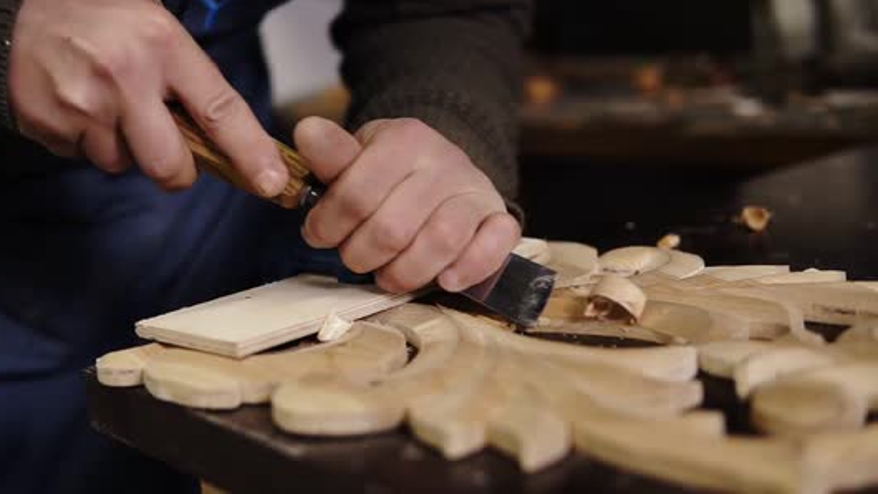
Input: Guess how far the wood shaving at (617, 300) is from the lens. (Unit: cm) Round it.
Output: 80 cm
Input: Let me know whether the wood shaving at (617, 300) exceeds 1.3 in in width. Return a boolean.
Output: false
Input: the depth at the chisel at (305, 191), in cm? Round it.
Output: 85 cm
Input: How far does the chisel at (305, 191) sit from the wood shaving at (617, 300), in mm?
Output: 168 mm
